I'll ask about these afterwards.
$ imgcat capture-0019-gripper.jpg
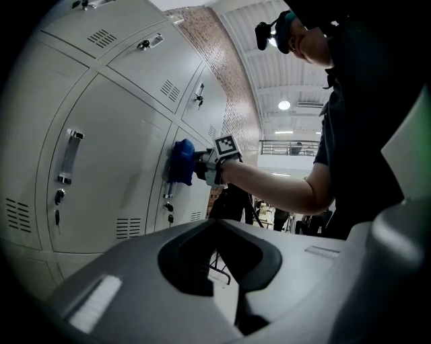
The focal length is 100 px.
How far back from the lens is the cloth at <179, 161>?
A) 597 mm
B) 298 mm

B

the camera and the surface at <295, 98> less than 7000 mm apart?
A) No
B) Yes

B

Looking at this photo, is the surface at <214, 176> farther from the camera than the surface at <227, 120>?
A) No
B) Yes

A

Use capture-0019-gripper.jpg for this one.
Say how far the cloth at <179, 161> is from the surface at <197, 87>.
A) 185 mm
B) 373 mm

B

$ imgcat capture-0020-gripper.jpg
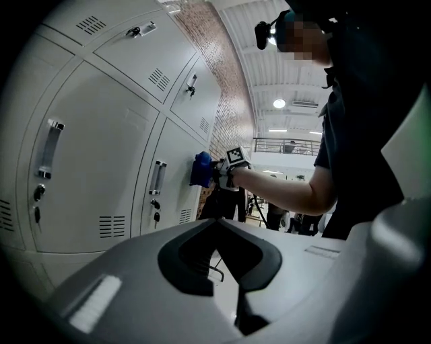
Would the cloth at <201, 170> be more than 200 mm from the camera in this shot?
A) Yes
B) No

A

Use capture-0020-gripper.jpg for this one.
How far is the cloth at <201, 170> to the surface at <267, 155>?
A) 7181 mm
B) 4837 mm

B

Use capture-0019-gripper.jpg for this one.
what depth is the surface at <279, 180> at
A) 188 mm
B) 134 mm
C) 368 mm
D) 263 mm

D

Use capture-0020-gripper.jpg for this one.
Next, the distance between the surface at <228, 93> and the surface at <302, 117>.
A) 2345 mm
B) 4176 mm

B

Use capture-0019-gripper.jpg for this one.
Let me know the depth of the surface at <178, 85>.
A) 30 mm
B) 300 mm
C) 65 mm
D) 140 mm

B

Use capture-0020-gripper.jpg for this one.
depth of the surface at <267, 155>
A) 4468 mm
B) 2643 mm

A

